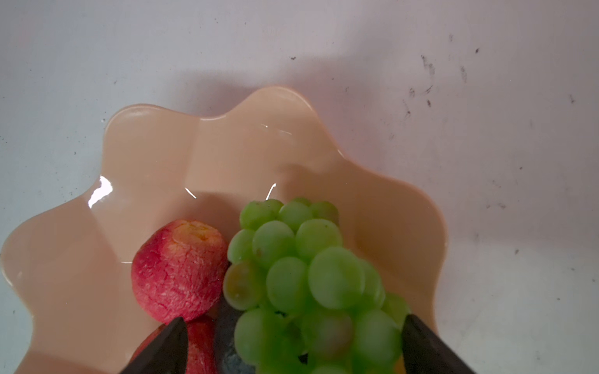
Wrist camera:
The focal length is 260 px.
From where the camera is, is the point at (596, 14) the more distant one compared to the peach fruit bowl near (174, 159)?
yes
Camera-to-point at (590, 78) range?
19.4 centimetres
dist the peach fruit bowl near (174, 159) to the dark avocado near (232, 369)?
12.1 centimetres
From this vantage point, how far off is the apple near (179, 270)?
14.4 centimetres
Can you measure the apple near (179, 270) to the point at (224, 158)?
7.0 centimetres
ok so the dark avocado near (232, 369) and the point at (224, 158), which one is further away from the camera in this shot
the point at (224, 158)
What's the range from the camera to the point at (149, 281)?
14.5 centimetres
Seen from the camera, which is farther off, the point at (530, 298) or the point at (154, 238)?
the point at (530, 298)
